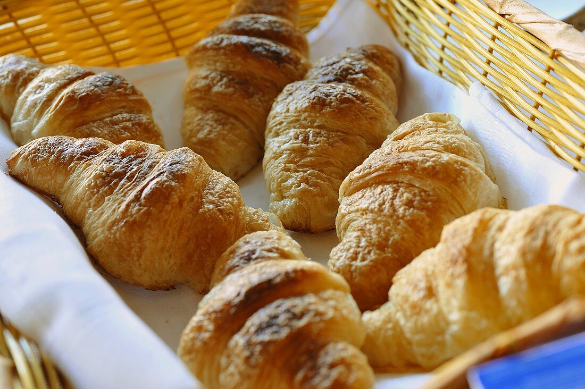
- Does the width of the baked croissant @ x=140, y=206 exceed 50 millimetres?
- Yes
- Work out how far the baked croissant @ x=140, y=206 is from the camera's viewpoint.
- Approximately 432 millimetres
- Report the longest visible dimension of the baked croissant @ x=140, y=206.
- Approximately 130 millimetres
